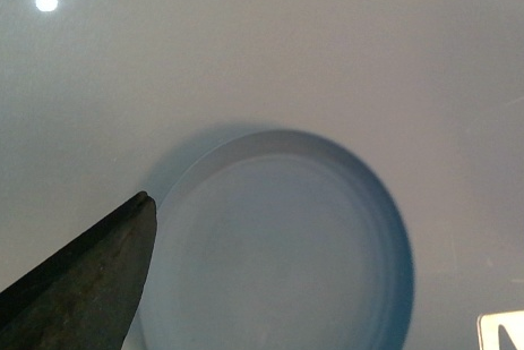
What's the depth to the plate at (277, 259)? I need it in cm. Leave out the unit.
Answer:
31.9
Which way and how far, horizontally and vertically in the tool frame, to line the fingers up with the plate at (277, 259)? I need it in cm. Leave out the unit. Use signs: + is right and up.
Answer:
-2.3, -17.7
